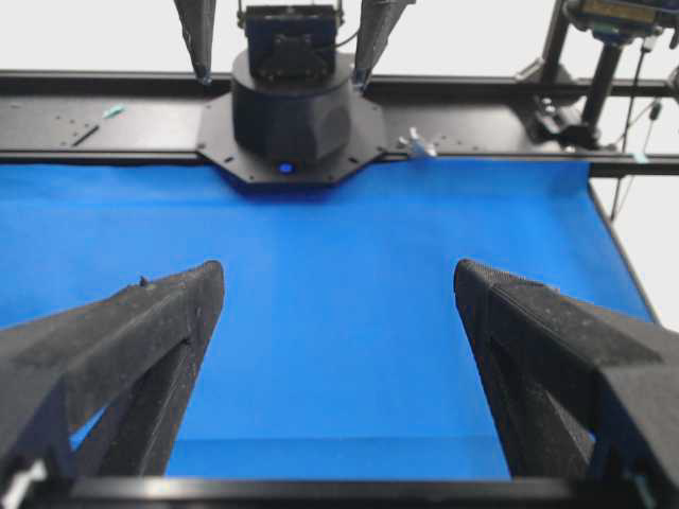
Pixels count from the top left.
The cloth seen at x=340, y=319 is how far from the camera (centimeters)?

Roughly 56.5 centimeters.

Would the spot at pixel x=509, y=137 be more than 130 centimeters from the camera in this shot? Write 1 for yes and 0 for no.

0

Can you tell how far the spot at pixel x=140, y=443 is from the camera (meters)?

Approximately 0.128 meters.

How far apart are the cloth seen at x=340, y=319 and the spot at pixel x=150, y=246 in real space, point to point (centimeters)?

Just about 19.2 centimeters.

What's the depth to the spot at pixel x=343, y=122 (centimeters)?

69.3 centimeters from the camera.

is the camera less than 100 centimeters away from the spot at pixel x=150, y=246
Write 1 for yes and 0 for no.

1

